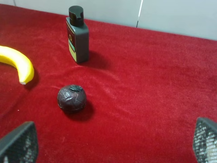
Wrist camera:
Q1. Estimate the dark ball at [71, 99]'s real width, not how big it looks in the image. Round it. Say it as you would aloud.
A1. six centimetres

